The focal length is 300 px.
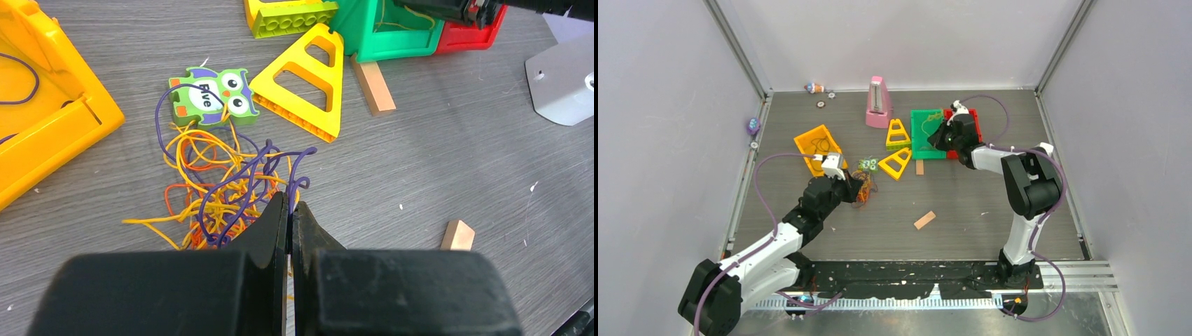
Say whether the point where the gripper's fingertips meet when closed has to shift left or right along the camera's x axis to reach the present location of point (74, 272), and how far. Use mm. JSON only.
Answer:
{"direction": "left", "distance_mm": 21}

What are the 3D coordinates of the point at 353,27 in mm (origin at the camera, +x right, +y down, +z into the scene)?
(59, -148, 317)

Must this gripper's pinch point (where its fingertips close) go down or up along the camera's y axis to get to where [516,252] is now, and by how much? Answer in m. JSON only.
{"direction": "down", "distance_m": 0.081}

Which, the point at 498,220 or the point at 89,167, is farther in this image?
the point at 498,220

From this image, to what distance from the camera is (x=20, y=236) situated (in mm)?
193

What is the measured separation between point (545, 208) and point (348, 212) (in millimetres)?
307

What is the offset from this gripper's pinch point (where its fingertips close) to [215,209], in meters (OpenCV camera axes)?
(-0.056, 0.011, 0.068)

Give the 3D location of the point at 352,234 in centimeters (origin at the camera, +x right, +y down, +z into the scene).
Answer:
(5.1, 6.1, 28.2)

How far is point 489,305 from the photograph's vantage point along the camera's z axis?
3.1 cm

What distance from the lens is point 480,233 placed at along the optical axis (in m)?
0.343

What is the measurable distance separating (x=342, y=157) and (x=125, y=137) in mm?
193

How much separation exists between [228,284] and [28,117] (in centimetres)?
26.2

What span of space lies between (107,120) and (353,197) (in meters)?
0.214

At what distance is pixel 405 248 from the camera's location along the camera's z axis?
30.1 centimetres

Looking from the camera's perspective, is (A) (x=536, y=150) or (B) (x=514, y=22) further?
(B) (x=514, y=22)

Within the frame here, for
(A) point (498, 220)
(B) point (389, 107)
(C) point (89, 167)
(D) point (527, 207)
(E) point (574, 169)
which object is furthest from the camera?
(E) point (574, 169)

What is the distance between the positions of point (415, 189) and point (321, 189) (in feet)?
0.374

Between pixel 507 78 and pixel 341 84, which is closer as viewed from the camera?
pixel 341 84

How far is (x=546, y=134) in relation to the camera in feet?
1.507

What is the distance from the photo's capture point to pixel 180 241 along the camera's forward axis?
0.227 metres

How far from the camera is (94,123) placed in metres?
0.198

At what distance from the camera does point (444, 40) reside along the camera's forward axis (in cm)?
36.5

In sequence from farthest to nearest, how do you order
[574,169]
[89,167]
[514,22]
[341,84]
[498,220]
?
1. [514,22]
2. [574,169]
3. [498,220]
4. [341,84]
5. [89,167]

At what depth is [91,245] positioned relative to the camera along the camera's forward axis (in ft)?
0.674

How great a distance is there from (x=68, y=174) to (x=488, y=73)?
0.532m

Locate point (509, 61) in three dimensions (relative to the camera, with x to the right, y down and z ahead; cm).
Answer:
(34.3, -17.3, 48.4)

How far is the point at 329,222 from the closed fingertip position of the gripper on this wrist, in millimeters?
136
